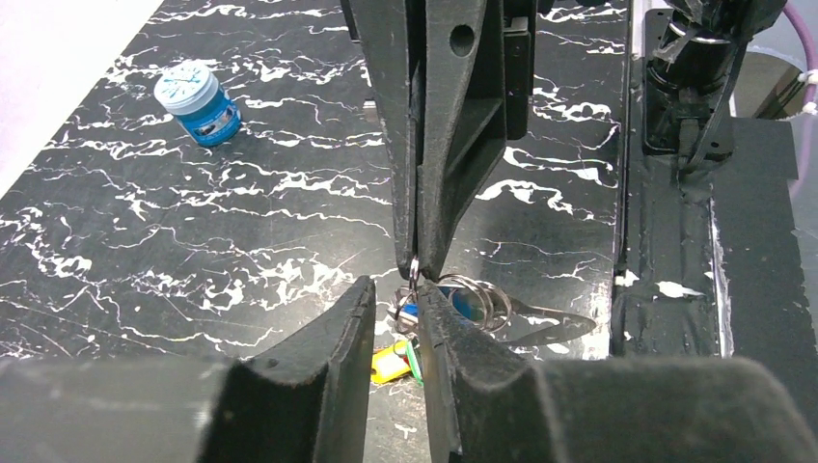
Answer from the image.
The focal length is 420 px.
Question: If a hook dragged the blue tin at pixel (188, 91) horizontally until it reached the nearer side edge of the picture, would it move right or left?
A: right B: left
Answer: B

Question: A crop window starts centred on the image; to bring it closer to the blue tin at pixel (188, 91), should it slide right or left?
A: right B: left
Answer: B

